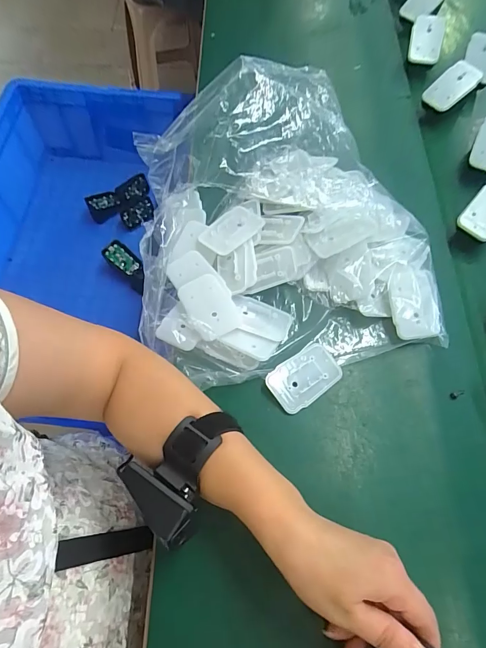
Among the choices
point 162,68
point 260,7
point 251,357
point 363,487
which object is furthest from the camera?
point 162,68

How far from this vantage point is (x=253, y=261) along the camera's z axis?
394mm

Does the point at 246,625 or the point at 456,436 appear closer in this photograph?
the point at 246,625

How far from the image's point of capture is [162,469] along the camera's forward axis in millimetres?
263

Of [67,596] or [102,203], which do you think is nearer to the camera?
[67,596]

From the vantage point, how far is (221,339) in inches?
13.82

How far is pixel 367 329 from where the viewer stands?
37.6cm

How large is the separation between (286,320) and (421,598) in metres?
0.252

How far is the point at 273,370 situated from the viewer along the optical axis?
1.124ft

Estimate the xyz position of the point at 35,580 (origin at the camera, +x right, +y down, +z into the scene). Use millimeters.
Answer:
(-118, 146, 186)

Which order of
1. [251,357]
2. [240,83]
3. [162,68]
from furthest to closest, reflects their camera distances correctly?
[162,68]
[240,83]
[251,357]

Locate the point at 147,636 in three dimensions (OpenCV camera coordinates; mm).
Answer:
(-71, 234, 239)

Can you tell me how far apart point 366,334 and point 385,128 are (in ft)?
1.183

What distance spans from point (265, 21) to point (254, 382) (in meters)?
0.693

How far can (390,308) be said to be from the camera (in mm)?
365

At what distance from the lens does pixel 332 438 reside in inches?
12.56

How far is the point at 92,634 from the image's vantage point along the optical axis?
261 millimetres

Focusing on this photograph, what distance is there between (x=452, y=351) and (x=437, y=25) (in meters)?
0.468

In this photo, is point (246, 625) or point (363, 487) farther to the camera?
point (363, 487)

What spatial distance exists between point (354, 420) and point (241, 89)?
33.7 centimetres

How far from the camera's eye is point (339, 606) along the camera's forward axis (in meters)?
0.194

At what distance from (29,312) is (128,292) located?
0.445m

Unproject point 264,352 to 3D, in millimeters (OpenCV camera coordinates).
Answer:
(21, 30, 350)
